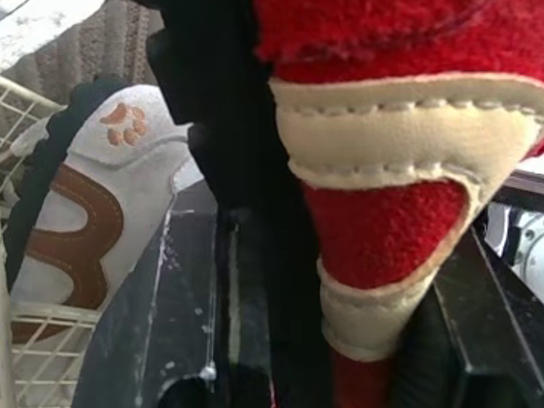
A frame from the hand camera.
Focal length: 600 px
What depth would a depth sensor at the camera report for pixel (x=439, y=373)? Tell me briefly.

About 6.4cm.

What's the distance to pixel (x=215, y=41) from the camera position? Tell me briefly.

Looks like 6.7cm.

Looking at this photo, what's the depth of pixel (x=227, y=297)? Answer in a sentence.

The depth is 6.8cm.

